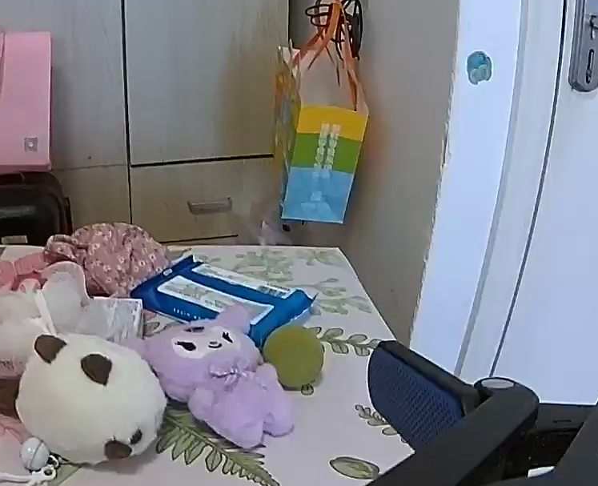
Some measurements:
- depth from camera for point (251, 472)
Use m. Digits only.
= 0.323
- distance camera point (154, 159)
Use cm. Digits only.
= 123.5
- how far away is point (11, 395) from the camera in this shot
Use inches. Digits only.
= 12.7
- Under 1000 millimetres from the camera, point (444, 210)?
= Yes
